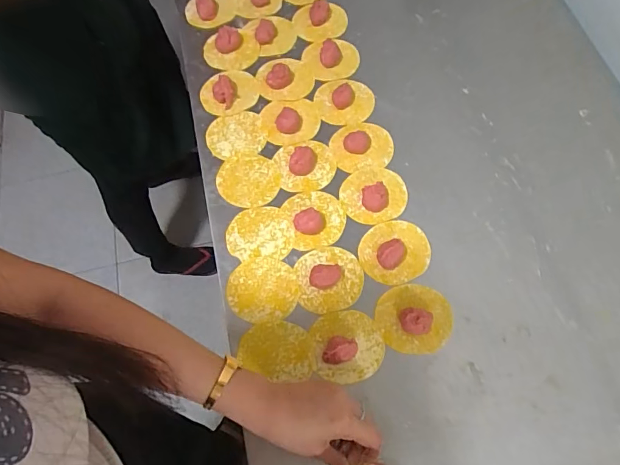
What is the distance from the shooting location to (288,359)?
19.30 inches

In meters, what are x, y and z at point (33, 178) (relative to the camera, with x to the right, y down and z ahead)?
(-1.058, -0.205, 1.626)

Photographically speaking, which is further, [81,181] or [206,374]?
[81,181]

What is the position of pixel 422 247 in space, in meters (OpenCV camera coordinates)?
(0.139, 0.018, 0.535)

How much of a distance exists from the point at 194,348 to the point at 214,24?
0.54m

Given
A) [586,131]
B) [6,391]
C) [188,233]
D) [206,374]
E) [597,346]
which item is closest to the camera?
[6,391]

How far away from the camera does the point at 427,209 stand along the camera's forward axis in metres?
0.57

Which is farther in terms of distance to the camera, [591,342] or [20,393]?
[591,342]

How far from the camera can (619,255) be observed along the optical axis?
0.53 m

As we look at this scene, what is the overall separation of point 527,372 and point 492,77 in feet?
1.35

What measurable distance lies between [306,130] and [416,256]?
0.23 metres

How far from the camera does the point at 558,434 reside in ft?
1.49

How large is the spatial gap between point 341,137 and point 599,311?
1.237ft

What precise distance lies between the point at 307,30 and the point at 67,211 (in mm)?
1422

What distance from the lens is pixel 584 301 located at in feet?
1.66

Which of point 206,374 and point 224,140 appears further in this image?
point 224,140

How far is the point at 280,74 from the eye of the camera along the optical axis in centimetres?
63.1

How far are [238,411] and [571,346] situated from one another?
1.214 ft

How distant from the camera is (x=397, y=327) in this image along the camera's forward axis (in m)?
0.50

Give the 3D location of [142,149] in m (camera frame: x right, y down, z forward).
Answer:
(-0.411, -0.203, 1.051)

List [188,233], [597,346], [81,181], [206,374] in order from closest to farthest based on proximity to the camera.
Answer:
[206,374] → [597,346] → [188,233] → [81,181]

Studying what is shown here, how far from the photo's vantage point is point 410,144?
59.7cm

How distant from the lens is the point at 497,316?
50.3cm
